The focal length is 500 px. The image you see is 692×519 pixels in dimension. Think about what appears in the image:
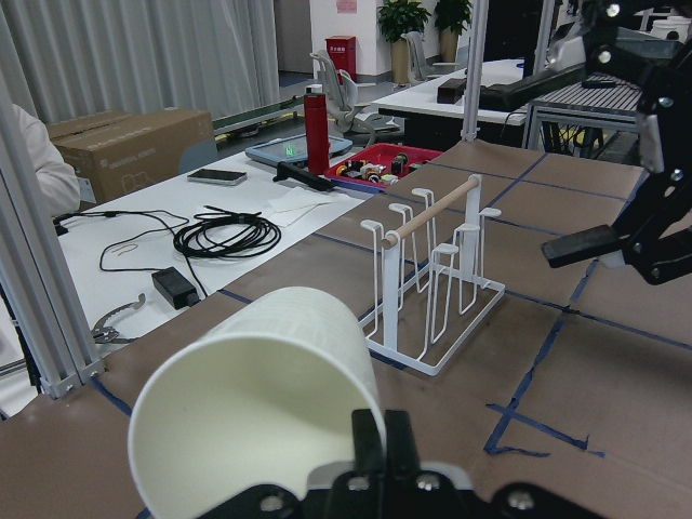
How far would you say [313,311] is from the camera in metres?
0.182

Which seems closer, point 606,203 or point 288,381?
point 288,381

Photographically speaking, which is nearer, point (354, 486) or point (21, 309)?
point (354, 486)

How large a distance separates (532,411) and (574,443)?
5.5 centimetres

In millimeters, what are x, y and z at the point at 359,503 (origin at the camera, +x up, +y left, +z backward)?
(-51, -2, -106)

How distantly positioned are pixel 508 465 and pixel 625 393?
19.1cm

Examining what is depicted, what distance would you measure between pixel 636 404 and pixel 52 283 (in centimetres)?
67.0

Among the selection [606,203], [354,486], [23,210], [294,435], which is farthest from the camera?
[606,203]

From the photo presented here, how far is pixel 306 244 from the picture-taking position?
0.934 m

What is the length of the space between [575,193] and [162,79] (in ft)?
11.355

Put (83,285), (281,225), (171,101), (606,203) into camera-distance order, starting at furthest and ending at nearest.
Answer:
(171,101) > (281,225) > (606,203) > (83,285)

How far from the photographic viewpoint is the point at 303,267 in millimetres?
863

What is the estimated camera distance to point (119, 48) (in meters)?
3.440

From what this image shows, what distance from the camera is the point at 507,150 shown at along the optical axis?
1.363 metres

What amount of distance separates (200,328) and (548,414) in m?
0.470

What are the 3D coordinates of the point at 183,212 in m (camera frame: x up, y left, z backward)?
(0.124, 0.416, -1.262)

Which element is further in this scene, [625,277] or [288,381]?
[625,277]

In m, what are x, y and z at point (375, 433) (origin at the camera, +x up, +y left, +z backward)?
(-0.048, -0.008, -0.141)

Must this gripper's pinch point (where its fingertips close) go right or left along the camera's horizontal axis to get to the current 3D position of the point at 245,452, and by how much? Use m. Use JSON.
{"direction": "left", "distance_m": 0.053}

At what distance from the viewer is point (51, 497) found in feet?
1.604

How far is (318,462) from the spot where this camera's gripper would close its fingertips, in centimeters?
5.7

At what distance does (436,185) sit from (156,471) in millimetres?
1076

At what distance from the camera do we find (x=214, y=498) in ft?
0.570

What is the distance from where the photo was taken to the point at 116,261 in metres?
1.056

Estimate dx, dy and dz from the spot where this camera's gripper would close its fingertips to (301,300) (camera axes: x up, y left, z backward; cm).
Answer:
(4.2, 3.1, -3.5)

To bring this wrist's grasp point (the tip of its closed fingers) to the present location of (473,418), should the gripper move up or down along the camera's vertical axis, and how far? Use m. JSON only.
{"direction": "down", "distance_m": 0.119}

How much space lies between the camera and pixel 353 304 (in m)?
0.763
